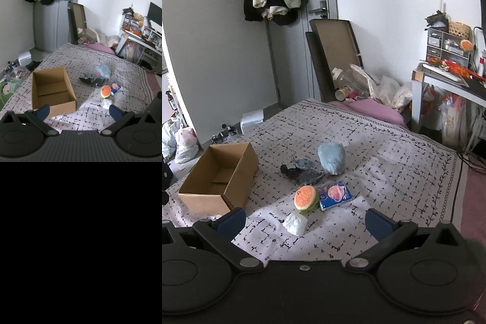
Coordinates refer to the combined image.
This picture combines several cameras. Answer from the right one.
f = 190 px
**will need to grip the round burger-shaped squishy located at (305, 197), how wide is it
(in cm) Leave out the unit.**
5.8

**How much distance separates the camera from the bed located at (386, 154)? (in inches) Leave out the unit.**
20.8

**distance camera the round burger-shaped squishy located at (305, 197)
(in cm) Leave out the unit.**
40.0

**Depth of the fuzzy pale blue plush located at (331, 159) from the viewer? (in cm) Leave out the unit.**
46.4

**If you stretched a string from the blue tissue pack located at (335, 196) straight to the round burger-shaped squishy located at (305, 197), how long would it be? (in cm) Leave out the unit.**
6.7

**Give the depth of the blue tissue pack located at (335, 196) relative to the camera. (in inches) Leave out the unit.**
16.1

